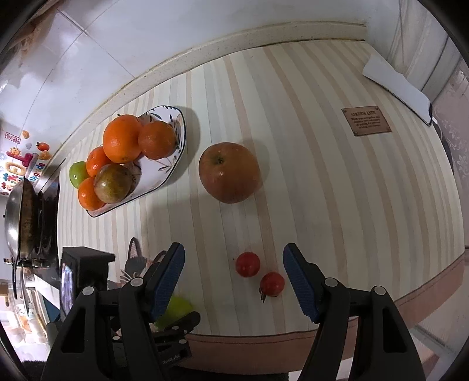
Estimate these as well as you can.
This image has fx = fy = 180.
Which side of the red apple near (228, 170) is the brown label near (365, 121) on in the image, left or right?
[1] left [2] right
[2] right
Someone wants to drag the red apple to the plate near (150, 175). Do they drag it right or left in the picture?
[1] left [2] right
[1] left
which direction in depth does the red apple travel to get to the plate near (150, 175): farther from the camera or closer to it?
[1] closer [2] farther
[2] farther
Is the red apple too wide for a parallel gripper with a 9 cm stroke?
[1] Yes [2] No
[2] No
